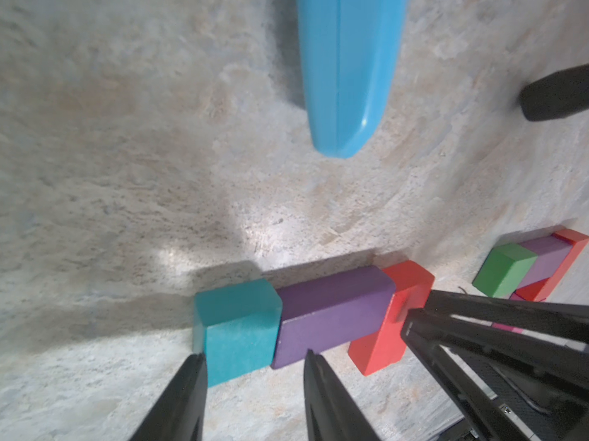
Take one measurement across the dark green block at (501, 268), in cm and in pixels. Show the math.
Real span: about 3.0 cm
Edge pixels: (486, 258), (521, 281)
Apparent span = sqrt((521 - 486)^2 + (281 - 258)^2) = 42 px
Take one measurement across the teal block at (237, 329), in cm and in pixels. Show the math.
Real span: about 3.2 cm
Edge pixels: (228, 286), (247, 372)
Apparent span = sqrt((247 - 228)^2 + (372 - 286)^2) = 88 px
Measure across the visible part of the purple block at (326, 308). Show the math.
Real span: about 3.0 cm
Edge pixels: (315, 279), (340, 344)
Apparent span = sqrt((340 - 315)^2 + (344 - 279)^2) = 70 px
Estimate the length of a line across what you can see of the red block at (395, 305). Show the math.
Real span: about 6.5 cm
Edge pixels: (365, 375), (415, 262)
Apparent span = sqrt((415 - 365)^2 + (375 - 262)^2) = 124 px
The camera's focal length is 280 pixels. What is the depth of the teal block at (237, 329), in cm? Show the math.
Depth = focal length * real span / apparent span = 280 * 3.2 / 88 = 10.2 cm
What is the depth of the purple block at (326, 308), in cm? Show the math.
Depth = focal length * real span / apparent span = 280 * 3.0 / 70 = 12.0 cm
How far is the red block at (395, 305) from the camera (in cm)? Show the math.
Depth = focal length * real span / apparent span = 280 * 6.5 / 124 = 14.7 cm
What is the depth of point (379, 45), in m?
0.05
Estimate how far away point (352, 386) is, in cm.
18.9
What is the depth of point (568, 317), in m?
0.11
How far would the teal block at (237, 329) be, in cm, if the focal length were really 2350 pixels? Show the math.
Depth = focal length * real span / apparent span = 2350 * 3.2 / 88 = 85.5 cm
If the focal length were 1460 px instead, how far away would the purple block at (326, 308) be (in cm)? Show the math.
Depth = focal length * real span / apparent span = 1460 * 3.0 / 70 = 62.6 cm
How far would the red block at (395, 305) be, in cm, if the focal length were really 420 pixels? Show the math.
Depth = focal length * real span / apparent span = 420 * 6.5 / 124 = 22.0 cm
